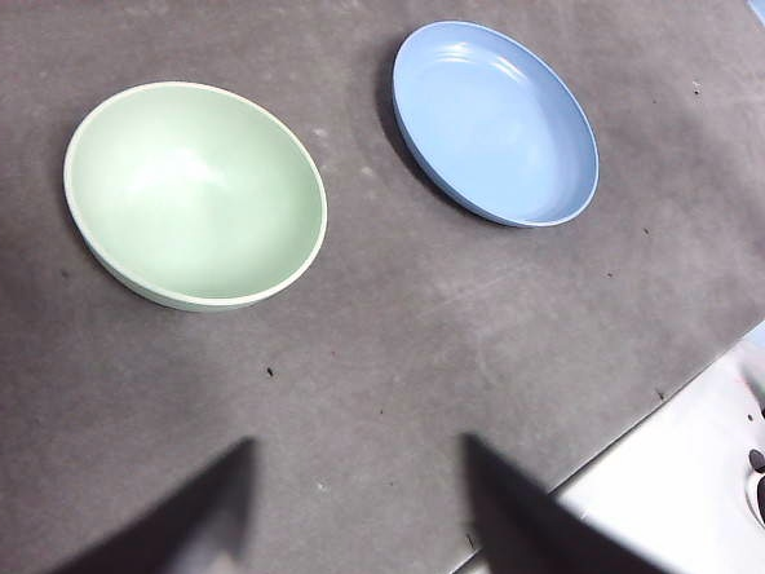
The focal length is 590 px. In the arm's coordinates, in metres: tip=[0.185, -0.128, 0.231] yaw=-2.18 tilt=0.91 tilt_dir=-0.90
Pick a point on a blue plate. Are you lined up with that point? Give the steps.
Blue plate: at (494, 126)
Going straight down, the gripper lands at: (215, 559)
Gap right in the image ≈ 0.194 m
Gap up in the image ≈ 0.351 m
Image right, in the arm's axes = (cos(yaw), sin(yaw)) = (cos(-2.18), sin(-2.18)) = (-0.572, -0.820)
Image up, in the arm's axes = (-sin(yaw), cos(yaw)) = (0.820, -0.572)
Move = gap right × image right + gap up × image up = 0.194 × (-0.572, -0.820) + 0.351 × (0.820, -0.572) = (0.177, -0.360) m
Target = tip + move = (0.185, -0.128) + (0.177, -0.360) = (0.362, -0.488) m
Length of the move = √(0.177² + (-0.360)²) = 0.401 m
Lined up (within 0.02 m)? 0.401 ≥ 0.02, so no
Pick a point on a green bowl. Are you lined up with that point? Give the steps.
Green bowl: at (194, 193)
Going straight down, the gripper lands at: (215, 559)
Gap right in the image ≈ -0.041 m
Gap up in the image ≈ 0.204 m
Image right, in the arm's axes = (cos(yaw), sin(yaw)) = (cos(-2.18), sin(-2.18)) = (-0.572, -0.820)
Image up, in the arm's axes = (-sin(yaw), cos(yaw)) = (0.820, -0.572)
Move = gap right × image right + gap up × image up = -0.041 × (-0.572, -0.820) + 0.204 × (0.820, -0.572) = (0.191, -0.083) m
Target = tip + move = (0.185, -0.128) + (0.191, -0.083) = (0.376, -0.211) m
Length of the move = √(0.191² + (-0.083)²) = 0.208 m
Lined up (within 0.02 m)? 0.208 ≥ 0.02, so no
